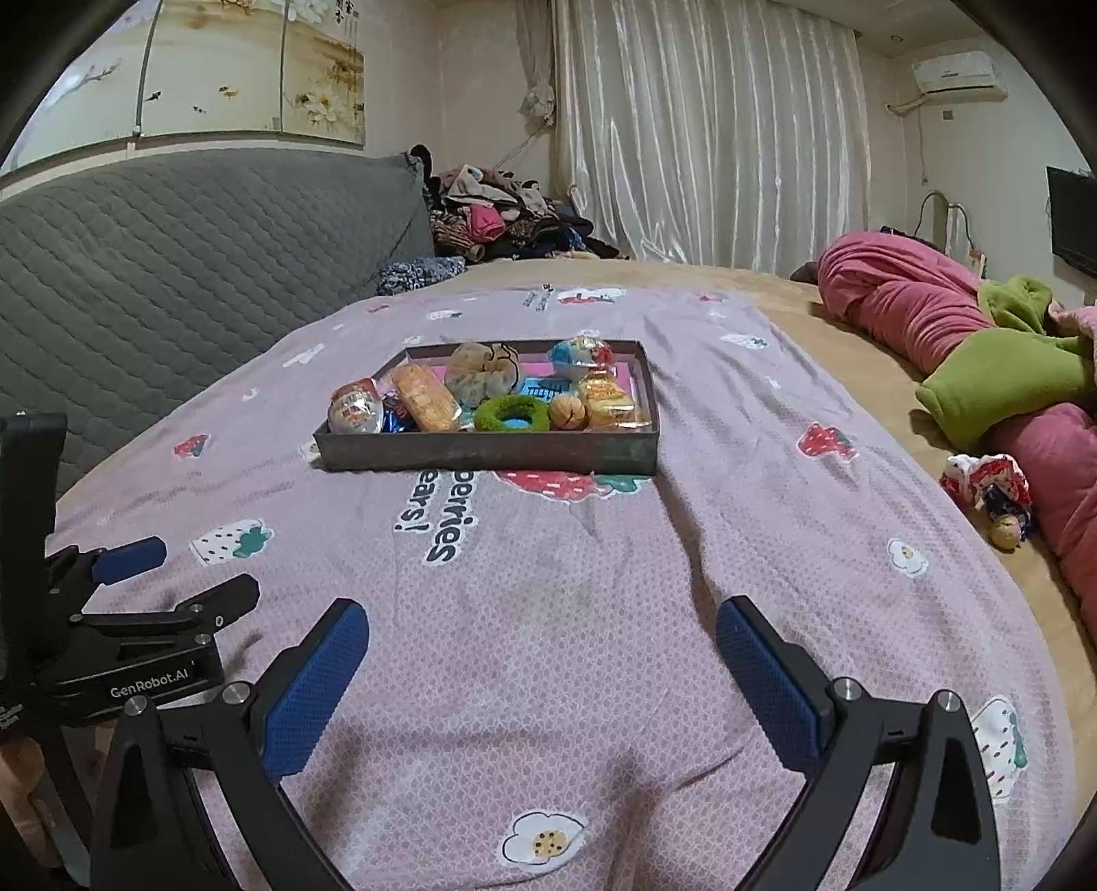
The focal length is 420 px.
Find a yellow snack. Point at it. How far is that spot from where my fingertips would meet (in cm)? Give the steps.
Where the fingertips would meet: at (548, 595), depth ~ 12.9 cm
Yellow snack: at (424, 394), depth ~ 37.1 cm
Forward = object depth - fingertip depth = 37.1 - 12.9 = 24.2 cm
Right of the fingertips ~ -11.1 cm
Down from the fingertips ~ -11.4 cm
Distance = sqrt(forward**2 + right**2 + down**2) = sqrt(24.2**2 + (-11.1)**2 + (-11.4)**2) = 29.0 cm
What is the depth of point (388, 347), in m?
0.615
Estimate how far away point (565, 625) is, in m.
0.195
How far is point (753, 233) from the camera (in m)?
2.141
